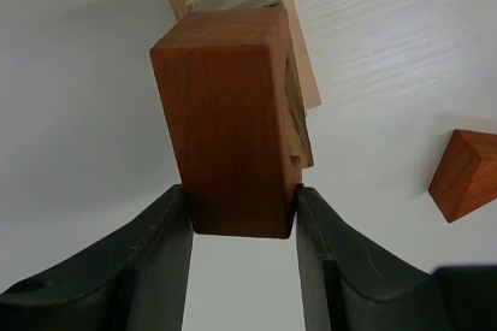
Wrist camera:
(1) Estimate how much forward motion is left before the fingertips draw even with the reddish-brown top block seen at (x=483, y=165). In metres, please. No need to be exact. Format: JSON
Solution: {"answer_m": 0.05}
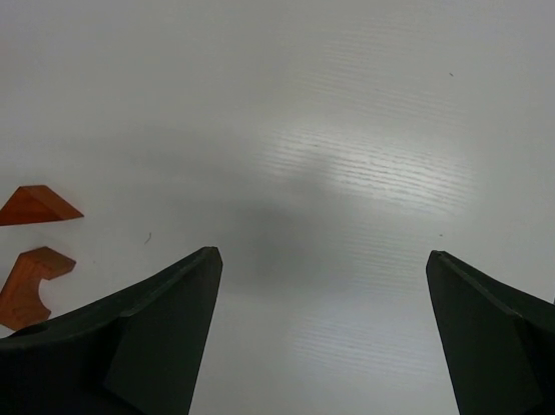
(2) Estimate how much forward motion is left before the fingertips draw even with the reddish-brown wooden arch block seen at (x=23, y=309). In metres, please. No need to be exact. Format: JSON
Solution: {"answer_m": 0.06}
